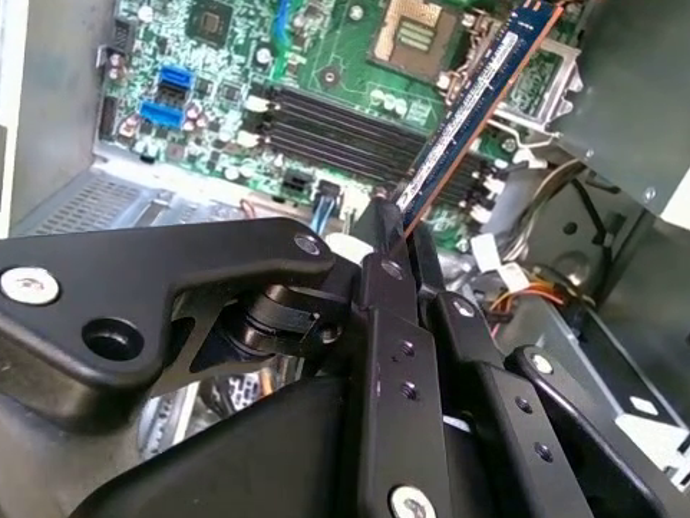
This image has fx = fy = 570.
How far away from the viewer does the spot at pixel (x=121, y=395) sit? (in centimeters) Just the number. 6.5
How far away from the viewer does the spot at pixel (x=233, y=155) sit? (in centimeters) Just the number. 34.7
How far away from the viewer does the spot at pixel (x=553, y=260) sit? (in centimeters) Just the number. 39.5
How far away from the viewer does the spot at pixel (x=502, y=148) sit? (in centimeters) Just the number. 34.8
